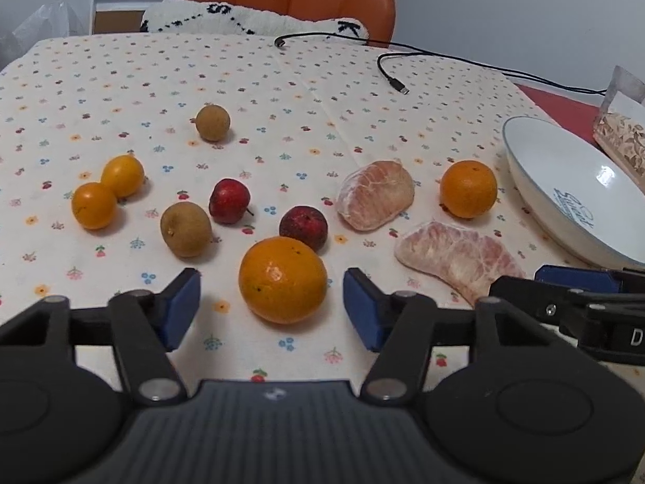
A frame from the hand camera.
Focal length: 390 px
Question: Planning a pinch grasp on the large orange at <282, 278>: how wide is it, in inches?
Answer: Approx. 1.5 inches.

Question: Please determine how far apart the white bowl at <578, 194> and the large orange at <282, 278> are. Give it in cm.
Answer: Approx. 33.3 centimeters.

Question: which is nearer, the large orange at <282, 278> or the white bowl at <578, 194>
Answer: The large orange.

